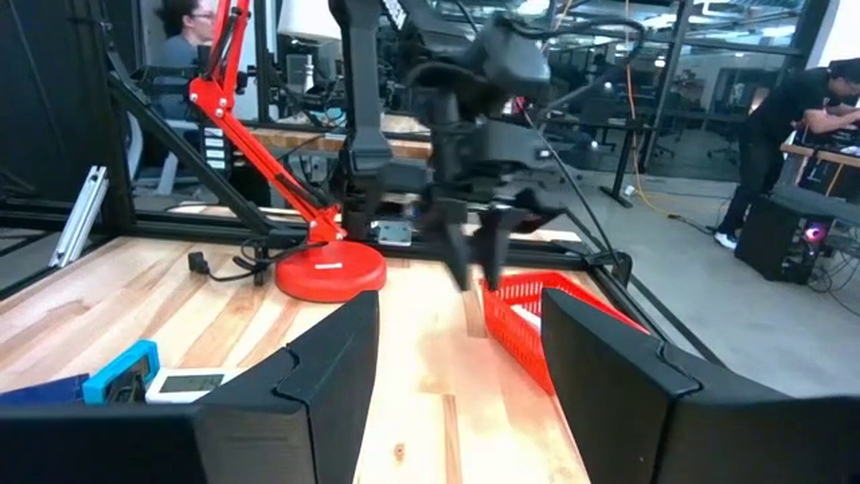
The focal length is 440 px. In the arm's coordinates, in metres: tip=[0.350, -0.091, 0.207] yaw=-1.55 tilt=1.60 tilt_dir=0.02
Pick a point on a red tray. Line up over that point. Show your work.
Red tray: at (520, 287)
Spot straight below the gripper: below the image
Gap right in the image ≈ 0.113 m
Gap up in the image ≈ 0.375 m
Image right, in the arm's axes = (cos(yaw), sin(yaw)) = (cos(-1.55), sin(-1.55)) = (0.021, -1.000)
Image up, in the arm's axes = (-sin(yaw), cos(yaw)) = (1.000, 0.021)
Move = gap right * image right + gap up * image up = 0.113 * (0.021, -1.000) + 0.375 * (1.000, 0.021) = (0.377, -0.105) m
Target = tip + move = (0.350, -0.091) + (0.377, -0.105) = (0.727, -0.196) m
Distance to move = sqrt(0.377^2 + (-0.105)^2) = 0.391 m
Lined up to begin with (within 0.02 m)? 0.391 >= 0.02, so no
